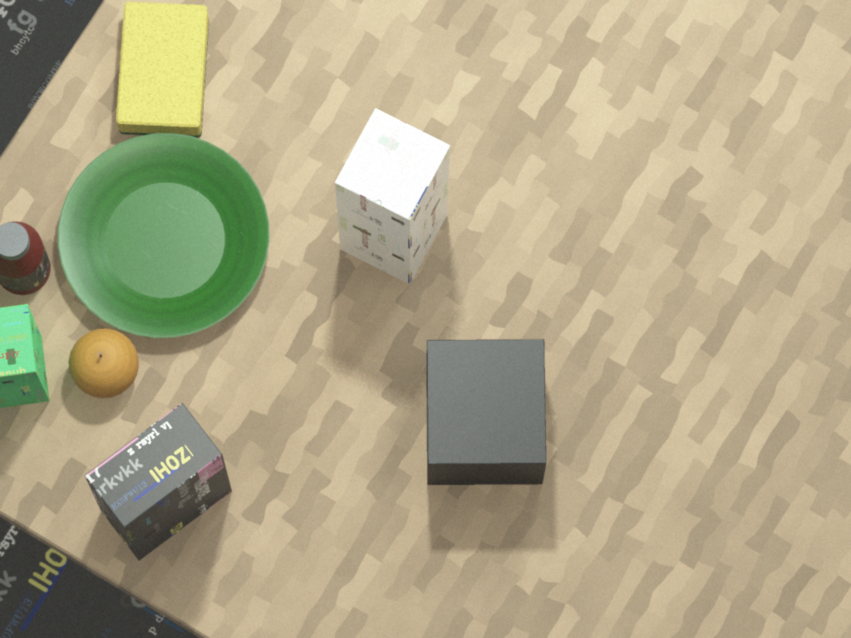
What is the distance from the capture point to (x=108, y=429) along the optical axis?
9.914 ft

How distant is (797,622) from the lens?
9.790 ft

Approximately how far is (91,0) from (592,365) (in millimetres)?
1243

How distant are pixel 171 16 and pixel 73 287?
0.26 metres

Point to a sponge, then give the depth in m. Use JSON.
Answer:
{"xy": [162, 69], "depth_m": 3.063}

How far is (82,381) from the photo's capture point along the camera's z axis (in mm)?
2988

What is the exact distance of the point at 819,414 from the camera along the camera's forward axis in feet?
9.93

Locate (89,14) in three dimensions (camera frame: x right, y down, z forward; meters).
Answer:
(-0.393, -0.356, 4.076)

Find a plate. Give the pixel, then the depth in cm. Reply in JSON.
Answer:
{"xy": [163, 235], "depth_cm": 305.9}

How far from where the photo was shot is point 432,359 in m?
2.94

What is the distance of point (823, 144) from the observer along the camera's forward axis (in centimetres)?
308.6

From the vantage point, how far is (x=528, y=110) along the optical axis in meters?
3.09

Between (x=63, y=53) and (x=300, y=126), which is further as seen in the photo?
(x=63, y=53)

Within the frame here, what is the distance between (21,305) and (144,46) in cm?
28.2

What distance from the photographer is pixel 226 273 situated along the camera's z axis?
3.05 meters

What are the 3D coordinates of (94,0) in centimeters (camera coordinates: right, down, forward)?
(-38.7, -37.3, 408.0)

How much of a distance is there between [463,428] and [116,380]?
304mm
